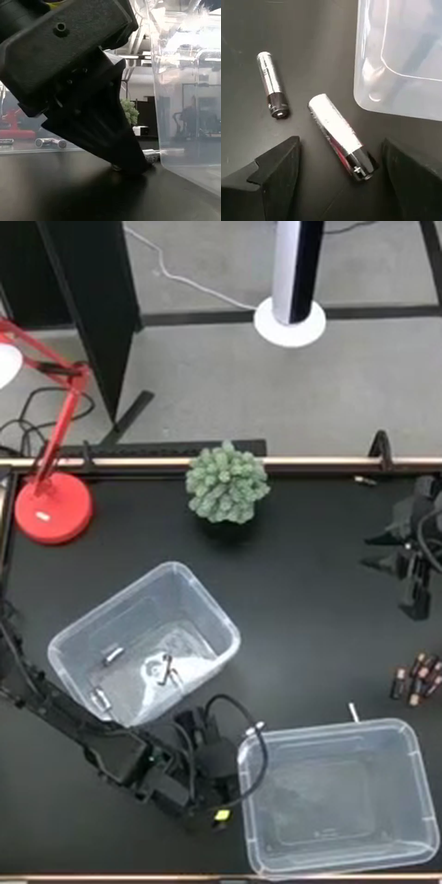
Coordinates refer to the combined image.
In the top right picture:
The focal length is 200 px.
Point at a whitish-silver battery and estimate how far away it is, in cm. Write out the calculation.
Position in the image: (341, 136)
Endpoints: (311, 99), (370, 178)
Apparent size = √((370 − 311)² + (178 − 99)²) = 99 px
True size ≈ 5.0 cm
Distance = focal length × true size / apparent size = 200 × 5.0 / 99 = 10.1 cm
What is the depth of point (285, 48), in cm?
12.8
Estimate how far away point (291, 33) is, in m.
0.132
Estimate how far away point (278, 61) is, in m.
0.124
